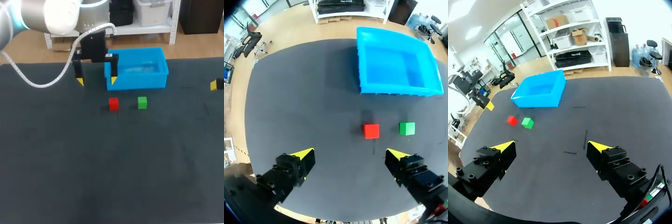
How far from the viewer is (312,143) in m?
0.229

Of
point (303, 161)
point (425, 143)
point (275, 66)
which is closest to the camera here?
point (303, 161)

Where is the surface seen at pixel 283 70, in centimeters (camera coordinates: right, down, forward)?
(-16.8, -12.9, 25.7)

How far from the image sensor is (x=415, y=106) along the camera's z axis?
0.203 meters

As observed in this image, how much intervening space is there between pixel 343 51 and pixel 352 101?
5.98 inches

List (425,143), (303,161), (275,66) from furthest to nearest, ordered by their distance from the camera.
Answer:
(275,66)
(425,143)
(303,161)

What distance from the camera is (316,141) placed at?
0.750ft

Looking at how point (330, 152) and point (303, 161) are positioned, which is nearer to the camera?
point (303, 161)

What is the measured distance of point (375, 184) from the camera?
0.202 meters

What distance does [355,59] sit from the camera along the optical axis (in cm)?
23.5

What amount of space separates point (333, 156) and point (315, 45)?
1.062 feet

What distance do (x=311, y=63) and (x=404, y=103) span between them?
0.278 metres

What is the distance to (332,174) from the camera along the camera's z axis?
0.716 ft

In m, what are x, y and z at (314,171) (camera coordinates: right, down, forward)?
(-0.062, 0.156, 0.223)

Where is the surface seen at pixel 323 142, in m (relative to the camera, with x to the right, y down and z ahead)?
(-0.031, 0.071, 0.227)

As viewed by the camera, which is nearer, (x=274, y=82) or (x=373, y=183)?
(x=373, y=183)

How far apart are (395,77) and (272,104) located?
1.155 ft

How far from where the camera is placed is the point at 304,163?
0.272 ft

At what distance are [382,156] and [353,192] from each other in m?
0.138

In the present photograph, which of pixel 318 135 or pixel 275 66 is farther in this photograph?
pixel 275 66

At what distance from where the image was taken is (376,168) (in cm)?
20.7

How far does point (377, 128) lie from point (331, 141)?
0.358 ft

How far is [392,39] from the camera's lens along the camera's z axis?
0.583 ft
